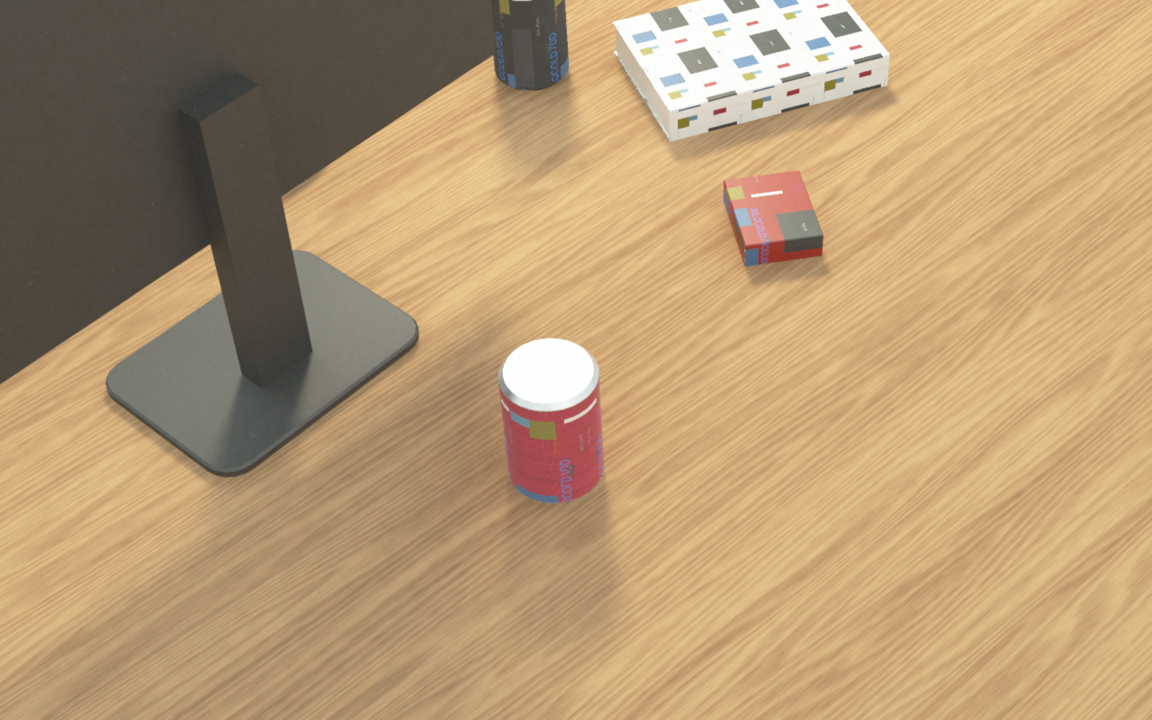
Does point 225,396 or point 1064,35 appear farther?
point 1064,35

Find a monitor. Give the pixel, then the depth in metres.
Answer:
(197,166), 1.379 metres

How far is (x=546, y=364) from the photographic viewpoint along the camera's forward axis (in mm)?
1391

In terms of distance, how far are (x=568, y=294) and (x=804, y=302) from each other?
198 millimetres

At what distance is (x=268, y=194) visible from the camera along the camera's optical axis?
142.7 centimetres

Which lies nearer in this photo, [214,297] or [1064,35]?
[214,297]

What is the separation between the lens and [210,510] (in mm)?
1452

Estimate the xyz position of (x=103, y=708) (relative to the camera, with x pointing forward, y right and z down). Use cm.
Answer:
(132.7, -33.0, 24.4)

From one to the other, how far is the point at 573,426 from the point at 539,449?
0.109ft

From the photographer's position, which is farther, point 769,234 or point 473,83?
point 473,83

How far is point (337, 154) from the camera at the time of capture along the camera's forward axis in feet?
4.942

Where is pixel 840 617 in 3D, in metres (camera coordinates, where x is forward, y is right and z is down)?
(1.353, 0.188, 0.184)

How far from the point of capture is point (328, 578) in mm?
1400

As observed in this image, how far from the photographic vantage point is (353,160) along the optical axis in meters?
1.745

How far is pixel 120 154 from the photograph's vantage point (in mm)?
1331

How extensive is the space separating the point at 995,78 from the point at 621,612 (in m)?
0.713

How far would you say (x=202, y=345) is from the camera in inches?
61.69

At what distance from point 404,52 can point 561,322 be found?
0.256 metres

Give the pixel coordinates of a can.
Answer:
(552, 420)
